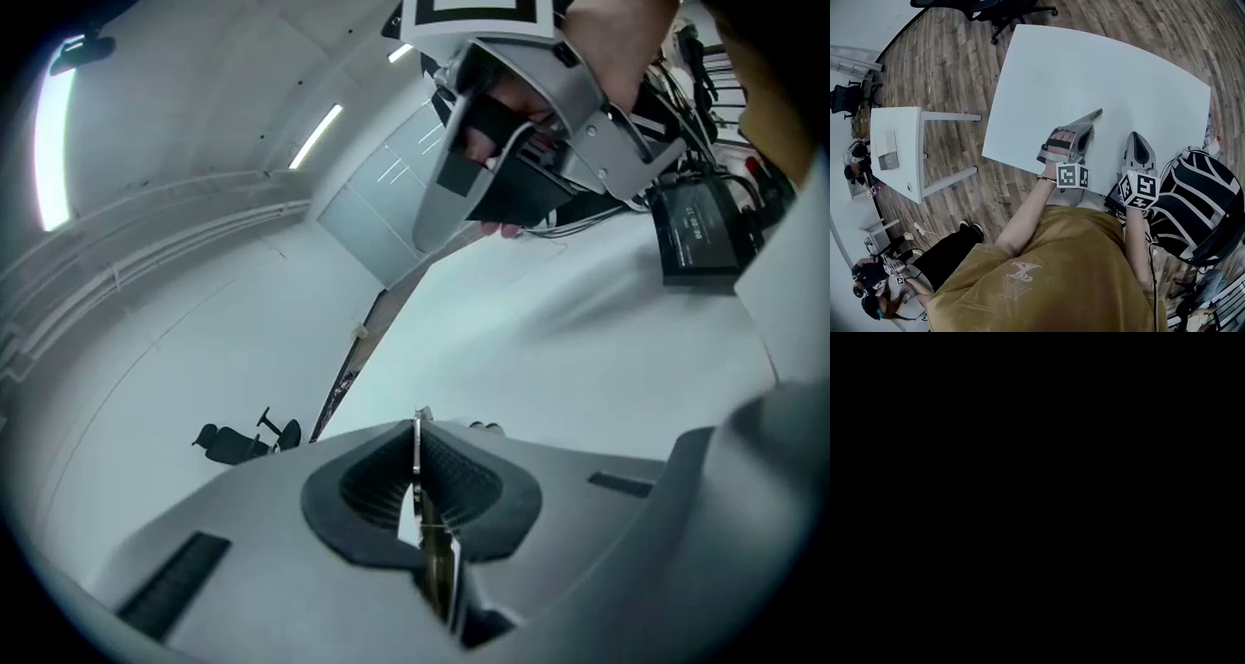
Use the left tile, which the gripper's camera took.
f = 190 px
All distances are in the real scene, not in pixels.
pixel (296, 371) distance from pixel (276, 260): 195 cm
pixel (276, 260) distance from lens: 278 cm
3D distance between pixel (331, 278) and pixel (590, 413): 413 cm
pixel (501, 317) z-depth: 26 cm
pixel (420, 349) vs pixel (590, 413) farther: Pixel (420, 349)
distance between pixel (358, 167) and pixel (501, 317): 447 cm
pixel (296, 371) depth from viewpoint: 229 cm
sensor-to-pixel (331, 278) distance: 367 cm
